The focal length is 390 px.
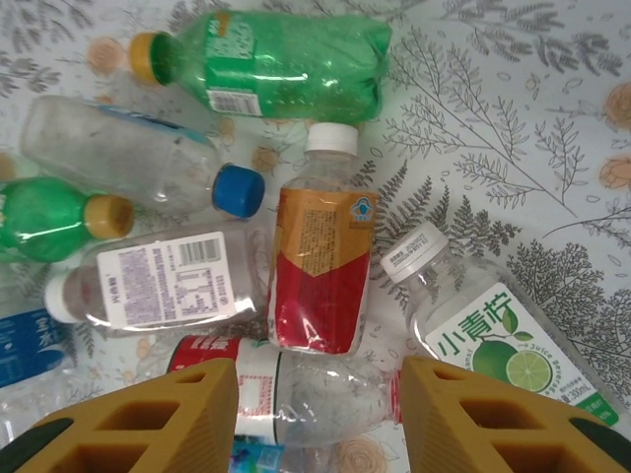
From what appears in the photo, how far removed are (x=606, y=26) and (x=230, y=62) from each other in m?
0.219

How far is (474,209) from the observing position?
246mm

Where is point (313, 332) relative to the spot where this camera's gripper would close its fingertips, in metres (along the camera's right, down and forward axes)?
(-0.002, 0.018, 0.117)

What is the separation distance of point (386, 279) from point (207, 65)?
0.170 meters

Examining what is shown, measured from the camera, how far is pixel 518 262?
0.795 ft

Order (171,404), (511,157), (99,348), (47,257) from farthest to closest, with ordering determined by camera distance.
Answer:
(99,348)
(47,257)
(511,157)
(171,404)

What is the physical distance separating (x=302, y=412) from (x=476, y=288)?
0.120m

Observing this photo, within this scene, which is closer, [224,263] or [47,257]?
[224,263]

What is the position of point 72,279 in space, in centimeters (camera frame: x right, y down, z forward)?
(-17.1, 3.1, 27.0)

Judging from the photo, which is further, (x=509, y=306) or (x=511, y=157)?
(x=511, y=157)

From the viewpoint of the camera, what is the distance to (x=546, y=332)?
8.01 inches

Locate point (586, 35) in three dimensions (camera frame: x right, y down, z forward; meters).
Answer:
(0.160, -0.118, 0.228)

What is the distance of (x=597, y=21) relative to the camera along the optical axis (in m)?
0.227

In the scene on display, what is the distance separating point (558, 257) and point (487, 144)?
8.2 cm

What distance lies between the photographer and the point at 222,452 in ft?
0.265

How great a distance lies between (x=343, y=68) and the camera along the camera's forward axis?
208mm

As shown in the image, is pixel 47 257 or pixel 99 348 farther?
pixel 99 348

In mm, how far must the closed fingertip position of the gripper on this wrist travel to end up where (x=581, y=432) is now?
53

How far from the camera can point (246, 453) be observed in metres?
0.233

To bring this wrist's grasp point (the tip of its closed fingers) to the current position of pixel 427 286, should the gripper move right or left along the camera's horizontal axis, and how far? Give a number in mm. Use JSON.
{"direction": "right", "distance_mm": 61}

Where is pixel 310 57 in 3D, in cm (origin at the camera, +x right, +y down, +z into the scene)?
(-0.3, -9.6, 20.8)

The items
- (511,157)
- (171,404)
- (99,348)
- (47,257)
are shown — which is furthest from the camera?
(99,348)

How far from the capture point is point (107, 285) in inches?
10.02

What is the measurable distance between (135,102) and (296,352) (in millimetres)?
220

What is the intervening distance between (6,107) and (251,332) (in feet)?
0.911

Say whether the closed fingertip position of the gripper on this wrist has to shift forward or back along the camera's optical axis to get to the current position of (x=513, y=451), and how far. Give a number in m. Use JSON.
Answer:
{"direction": "back", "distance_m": 0.035}

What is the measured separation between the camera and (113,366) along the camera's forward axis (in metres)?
0.307
